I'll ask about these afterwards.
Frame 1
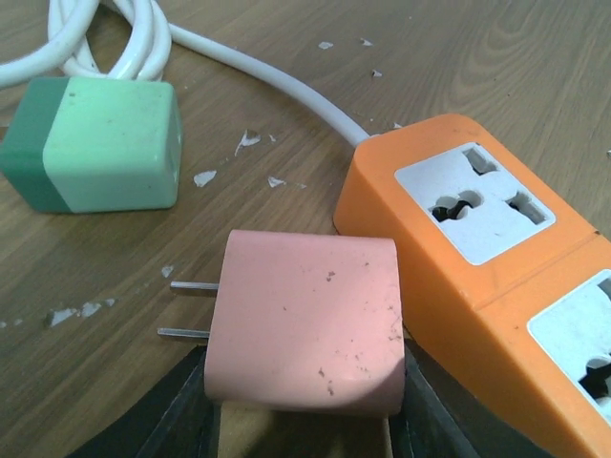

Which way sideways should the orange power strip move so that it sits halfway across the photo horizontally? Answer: left
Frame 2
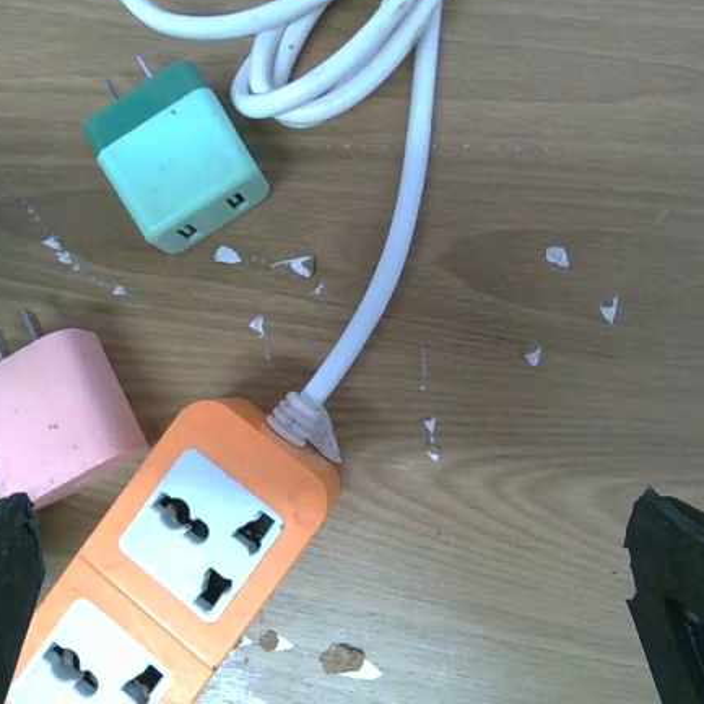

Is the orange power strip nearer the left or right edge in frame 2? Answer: left
